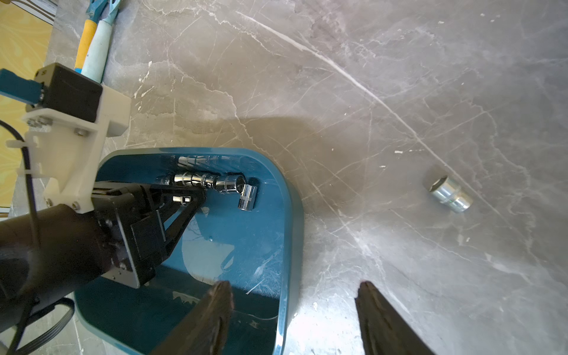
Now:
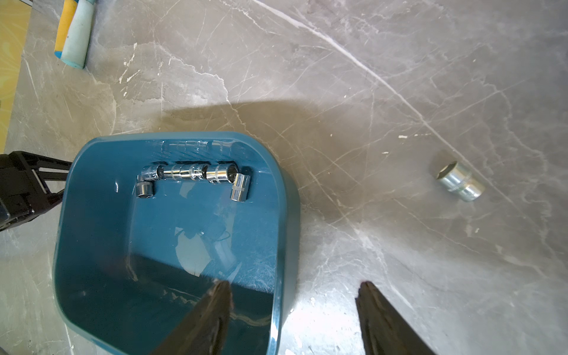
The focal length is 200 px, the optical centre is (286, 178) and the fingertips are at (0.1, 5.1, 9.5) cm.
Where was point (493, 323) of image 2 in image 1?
[484, 327]
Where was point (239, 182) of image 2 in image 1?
[246, 193]
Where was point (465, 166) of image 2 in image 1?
[455, 180]
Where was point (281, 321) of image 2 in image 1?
[286, 324]
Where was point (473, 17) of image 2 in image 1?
[461, 44]
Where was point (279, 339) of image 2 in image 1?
[284, 342]
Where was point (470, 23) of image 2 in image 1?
[459, 50]
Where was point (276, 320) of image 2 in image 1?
[281, 324]
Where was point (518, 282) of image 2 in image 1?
[507, 289]
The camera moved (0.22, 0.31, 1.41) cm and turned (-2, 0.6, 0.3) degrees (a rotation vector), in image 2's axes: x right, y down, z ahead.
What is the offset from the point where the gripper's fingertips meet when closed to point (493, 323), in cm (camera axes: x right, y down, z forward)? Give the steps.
Match in image 1: (484, 327)
Lens distortion: small
With the camera's turn undone = (484, 327) rotated by (2, -0.6, -0.3) degrees = (476, 314)
Shift in x = 476 - 493 = -17 px
Pixels from centre = 476 - 286 = 190 px
Depth = (focal length * move right - pixels from centre * move ahead) / shift = (200 * 0.22 - 190 * 1.41) / (-17) = (44 - 267.9) / (-17) = -223.9 / (-17) = 13.2 cm
Right of the camera: about 13.7 cm
Down from the camera: about 9.0 cm
Offset = (right, down, depth) - fingertips = (13.7, 9.0, 13.2) - (0.1, 5.1, 9.5) = (13.6, 3.9, 3.7) cm
Would closing now pinch that exact spot? no
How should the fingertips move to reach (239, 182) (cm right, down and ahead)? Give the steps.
Match in image 1: (246, 193)
Lens distortion: small
With the camera's turn undone = (246, 193) rotated by (2, -0.6, -0.3) degrees = (244, 186)
Shift in x = 244 - 239 = 5 px, too small to triangulate
Estimated depth: about 19.3 cm
Right of the camera = (x - centre x) * depth / focal length = (239 - 286) * 19.3 / 200 = -4.5 cm
Down from the camera = (y - centre y) * depth / focal length = (182 - 178) * 19.3 / 200 = 0.4 cm
Offset = (right, down, depth) - fingertips = (-4.5, 0.4, 19.3) - (0.1, 5.1, 9.5) = (-4.6, -4.7, 9.8) cm
Would closing now pinch that exact spot? no
